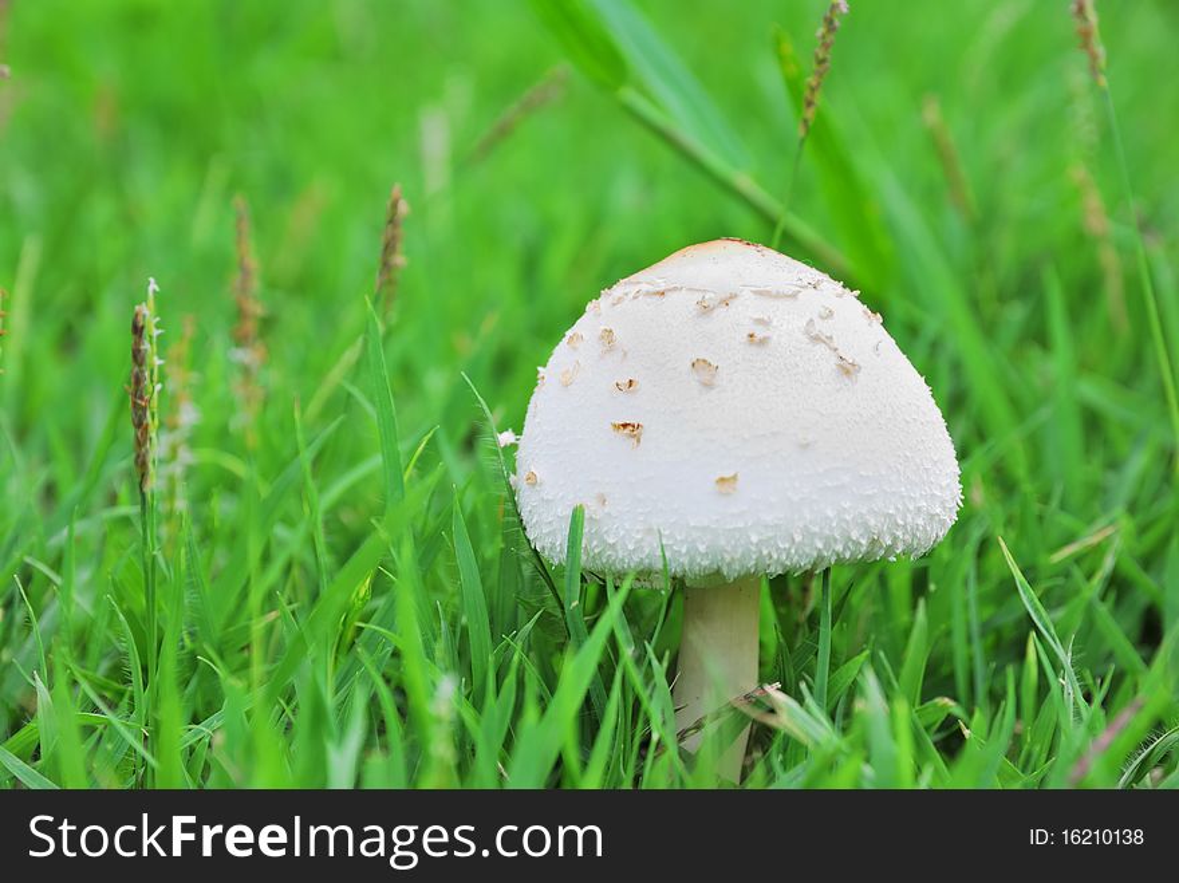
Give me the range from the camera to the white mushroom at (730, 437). 12.9 inches
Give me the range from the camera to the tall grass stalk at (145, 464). 13.1 inches
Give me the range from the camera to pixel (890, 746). 12.2 inches
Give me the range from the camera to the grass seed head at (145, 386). 12.7 inches
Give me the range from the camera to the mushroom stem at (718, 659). 14.4 inches
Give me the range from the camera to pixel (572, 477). 13.2 inches
